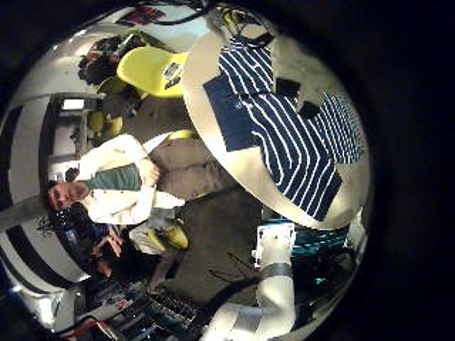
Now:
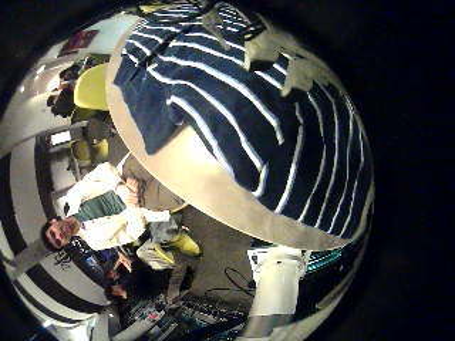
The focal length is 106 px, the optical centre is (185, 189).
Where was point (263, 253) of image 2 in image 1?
[268, 229]
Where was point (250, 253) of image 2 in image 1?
[259, 229]
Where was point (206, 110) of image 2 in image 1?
[269, 145]
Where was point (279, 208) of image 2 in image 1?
[285, 192]
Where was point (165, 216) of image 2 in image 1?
[179, 203]
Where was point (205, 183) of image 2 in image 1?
[255, 175]
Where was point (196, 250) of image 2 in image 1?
[184, 244]
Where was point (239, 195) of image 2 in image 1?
[269, 184]
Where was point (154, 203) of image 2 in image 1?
[171, 190]
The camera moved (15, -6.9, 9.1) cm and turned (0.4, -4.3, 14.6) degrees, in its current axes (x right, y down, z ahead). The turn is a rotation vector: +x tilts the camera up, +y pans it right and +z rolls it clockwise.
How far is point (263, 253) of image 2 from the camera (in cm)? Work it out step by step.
Same point in image 1: (268, 229)
Lens distortion: too large to triangulate
Depth by eye ≈ 15.7 cm
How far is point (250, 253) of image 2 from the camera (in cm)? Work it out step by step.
Same point in image 1: (259, 229)
Lens distortion: too large to triangulate
Depth by eye ≈ 17.4 cm
